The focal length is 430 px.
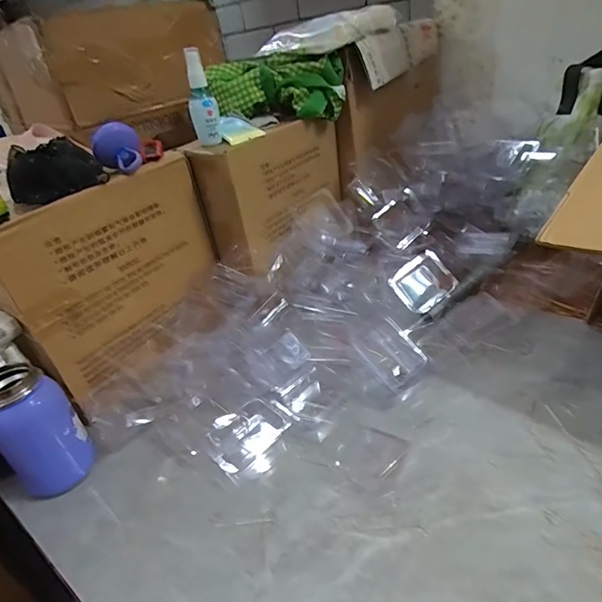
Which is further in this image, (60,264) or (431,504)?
(60,264)

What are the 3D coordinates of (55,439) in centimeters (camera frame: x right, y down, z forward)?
(-25.9, 14.6, 45.0)

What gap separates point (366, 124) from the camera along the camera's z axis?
77.8 centimetres

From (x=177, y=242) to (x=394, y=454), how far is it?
408mm

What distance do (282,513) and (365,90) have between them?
67.5 centimetres

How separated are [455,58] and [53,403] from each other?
3.252ft

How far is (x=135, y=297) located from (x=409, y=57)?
661 mm

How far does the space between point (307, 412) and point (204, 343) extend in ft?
0.584

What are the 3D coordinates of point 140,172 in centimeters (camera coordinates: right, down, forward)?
(-20.7, -16.6, 55.0)

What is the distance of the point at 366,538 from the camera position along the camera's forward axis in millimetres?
382

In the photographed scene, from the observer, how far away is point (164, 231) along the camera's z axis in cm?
59.6

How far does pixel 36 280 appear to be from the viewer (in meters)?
0.470

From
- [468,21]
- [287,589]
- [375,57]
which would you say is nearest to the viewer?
[287,589]

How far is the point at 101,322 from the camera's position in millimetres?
548

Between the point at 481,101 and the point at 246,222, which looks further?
the point at 481,101

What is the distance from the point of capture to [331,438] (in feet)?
1.557

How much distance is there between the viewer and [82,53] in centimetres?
66.2

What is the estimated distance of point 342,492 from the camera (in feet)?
1.380

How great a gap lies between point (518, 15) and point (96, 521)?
1.069 m

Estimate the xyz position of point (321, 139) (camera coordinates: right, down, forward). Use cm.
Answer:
(3.6, -28.0, 73.7)

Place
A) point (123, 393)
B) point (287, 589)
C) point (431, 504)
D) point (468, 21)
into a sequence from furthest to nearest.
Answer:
point (468, 21), point (123, 393), point (431, 504), point (287, 589)

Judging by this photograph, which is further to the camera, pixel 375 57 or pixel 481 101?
pixel 481 101

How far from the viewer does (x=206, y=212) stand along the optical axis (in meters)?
0.642
